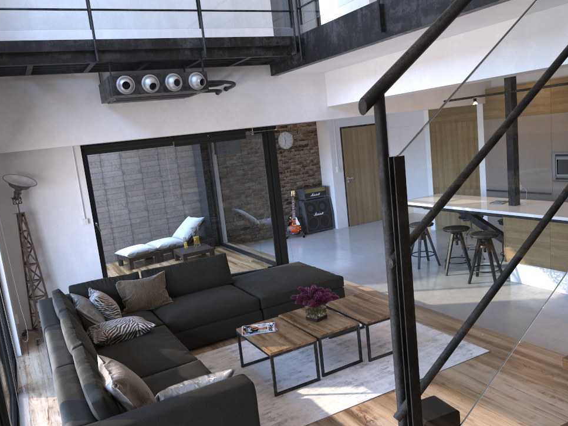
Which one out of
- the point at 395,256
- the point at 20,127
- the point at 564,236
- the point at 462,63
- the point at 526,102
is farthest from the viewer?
the point at 20,127

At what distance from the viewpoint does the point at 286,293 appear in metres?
5.32

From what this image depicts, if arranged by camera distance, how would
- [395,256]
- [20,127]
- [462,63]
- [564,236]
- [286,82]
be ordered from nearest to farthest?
[395,256] → [564,236] → [462,63] → [20,127] → [286,82]

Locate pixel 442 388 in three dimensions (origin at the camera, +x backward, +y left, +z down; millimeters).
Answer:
(-1215, -373, 411)

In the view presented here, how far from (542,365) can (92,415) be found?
10.5 feet

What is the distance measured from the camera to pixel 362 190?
446 inches

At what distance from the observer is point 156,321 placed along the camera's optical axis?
15.7 ft

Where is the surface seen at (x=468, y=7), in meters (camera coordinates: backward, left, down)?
(-3.82, -1.34, -1.49)

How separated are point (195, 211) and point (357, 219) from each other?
496cm

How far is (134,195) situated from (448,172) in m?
6.37

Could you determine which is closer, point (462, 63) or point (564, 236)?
point (564, 236)

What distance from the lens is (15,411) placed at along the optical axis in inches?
159

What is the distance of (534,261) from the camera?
1331mm

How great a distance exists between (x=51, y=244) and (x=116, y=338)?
7.25 ft

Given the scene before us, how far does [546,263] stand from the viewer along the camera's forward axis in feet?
4.44

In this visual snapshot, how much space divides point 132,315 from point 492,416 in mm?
3249

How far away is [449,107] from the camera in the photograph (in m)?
1.15

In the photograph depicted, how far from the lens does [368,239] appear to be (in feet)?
32.2

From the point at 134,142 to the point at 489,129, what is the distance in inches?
223

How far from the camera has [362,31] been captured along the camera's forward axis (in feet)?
16.1

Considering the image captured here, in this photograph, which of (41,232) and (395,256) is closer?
(395,256)

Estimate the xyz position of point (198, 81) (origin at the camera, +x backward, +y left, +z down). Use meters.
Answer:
(-5.39, 0.88, -1.36)

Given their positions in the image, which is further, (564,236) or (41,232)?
(41,232)
